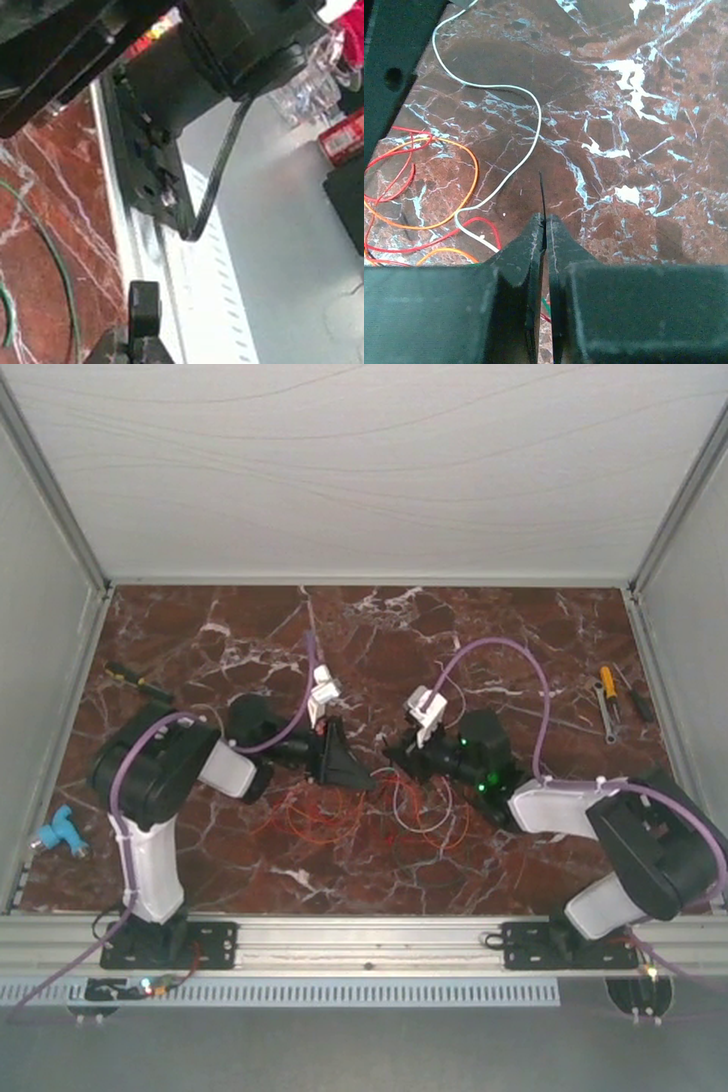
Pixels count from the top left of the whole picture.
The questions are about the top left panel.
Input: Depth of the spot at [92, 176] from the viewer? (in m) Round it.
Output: 0.42 meters.
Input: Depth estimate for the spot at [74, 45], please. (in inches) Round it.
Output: 6 inches.
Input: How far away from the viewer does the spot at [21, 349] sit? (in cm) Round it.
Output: 29 centimeters.
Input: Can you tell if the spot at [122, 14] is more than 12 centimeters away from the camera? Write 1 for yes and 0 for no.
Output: 1
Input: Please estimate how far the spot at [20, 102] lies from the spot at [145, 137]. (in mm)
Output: 312 millimeters.
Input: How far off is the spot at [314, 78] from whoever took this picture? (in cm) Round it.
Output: 84 centimeters.
